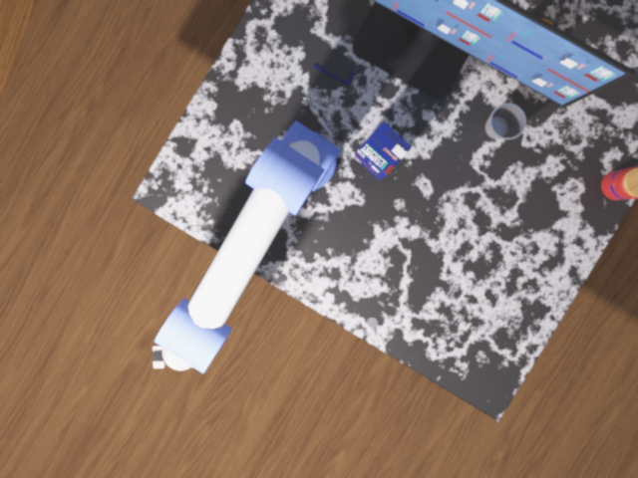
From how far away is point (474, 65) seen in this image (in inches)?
74.90

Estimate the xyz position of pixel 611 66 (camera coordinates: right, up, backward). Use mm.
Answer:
(436, 258, -1393)

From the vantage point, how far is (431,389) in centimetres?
263.5

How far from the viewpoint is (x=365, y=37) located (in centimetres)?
189.2

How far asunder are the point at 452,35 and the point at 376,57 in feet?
0.760

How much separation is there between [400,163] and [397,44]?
24.2cm

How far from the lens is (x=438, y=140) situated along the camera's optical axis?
190.5 cm

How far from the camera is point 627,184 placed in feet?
5.772

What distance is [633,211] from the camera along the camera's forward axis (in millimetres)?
2627

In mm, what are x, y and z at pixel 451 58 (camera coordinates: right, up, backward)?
(268, 366, -1892)

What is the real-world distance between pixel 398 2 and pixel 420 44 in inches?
8.84

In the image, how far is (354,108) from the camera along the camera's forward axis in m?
1.904

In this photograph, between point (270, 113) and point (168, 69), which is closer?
point (270, 113)

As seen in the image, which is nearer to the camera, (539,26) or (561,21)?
(539,26)

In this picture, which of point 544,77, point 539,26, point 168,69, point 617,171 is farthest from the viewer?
point 168,69

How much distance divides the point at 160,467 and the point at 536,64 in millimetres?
1630

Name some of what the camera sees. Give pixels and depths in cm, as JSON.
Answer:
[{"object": "monitor", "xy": [485, 40], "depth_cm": 161.3}, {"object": "cup", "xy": [505, 122], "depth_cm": 190.0}]

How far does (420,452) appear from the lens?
103.83 inches
